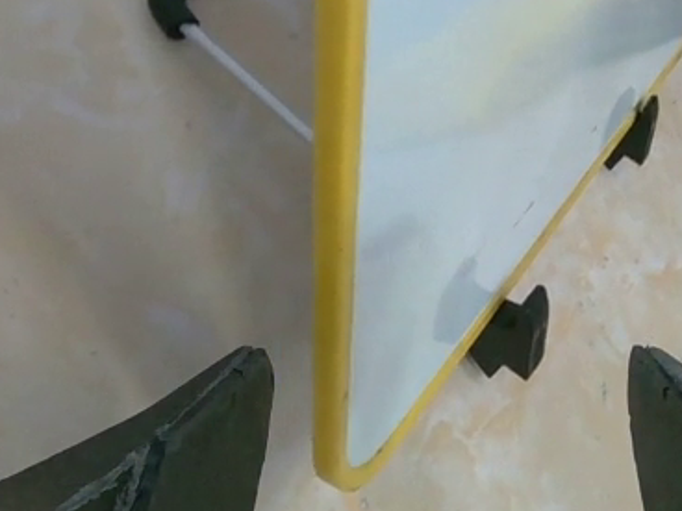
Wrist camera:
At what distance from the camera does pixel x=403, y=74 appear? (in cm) 13.1 cm
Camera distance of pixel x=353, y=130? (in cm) 12.5 cm
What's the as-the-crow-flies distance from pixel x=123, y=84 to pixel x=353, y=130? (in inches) 5.6 in
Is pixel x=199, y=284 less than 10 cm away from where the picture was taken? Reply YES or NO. NO
